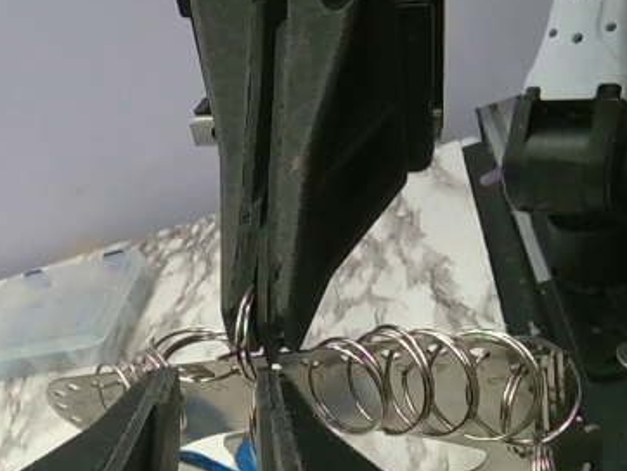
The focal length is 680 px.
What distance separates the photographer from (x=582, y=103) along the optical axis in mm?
430

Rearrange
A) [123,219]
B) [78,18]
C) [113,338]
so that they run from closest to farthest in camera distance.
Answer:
1. [113,338]
2. [78,18]
3. [123,219]

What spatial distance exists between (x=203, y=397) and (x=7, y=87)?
2.372 feet

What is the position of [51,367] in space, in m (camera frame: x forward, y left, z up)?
(0.670, 0.272, -0.136)

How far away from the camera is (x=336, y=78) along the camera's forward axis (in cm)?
15.8

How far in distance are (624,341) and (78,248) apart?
0.685m

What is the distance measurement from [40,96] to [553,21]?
1.872ft

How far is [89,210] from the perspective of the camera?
0.864 metres

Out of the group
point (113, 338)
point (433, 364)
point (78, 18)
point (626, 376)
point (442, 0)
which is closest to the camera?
point (433, 364)

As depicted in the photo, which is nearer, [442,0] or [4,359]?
[442,0]

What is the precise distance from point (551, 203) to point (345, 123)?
0.306 meters

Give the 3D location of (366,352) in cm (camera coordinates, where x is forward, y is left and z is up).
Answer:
(15.0, -1.1, -2.6)

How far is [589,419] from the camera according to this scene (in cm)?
43.2

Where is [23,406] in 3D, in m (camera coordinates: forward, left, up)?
(0.645, 0.292, -0.171)

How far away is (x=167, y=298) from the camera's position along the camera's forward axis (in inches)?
28.11

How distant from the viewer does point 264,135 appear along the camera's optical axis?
0.526 feet

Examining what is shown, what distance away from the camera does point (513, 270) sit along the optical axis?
56.5cm

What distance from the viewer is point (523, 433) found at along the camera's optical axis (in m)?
0.146

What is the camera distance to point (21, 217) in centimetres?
87.4

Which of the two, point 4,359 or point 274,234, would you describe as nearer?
point 274,234

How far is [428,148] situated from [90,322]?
0.527 meters

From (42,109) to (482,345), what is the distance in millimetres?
754
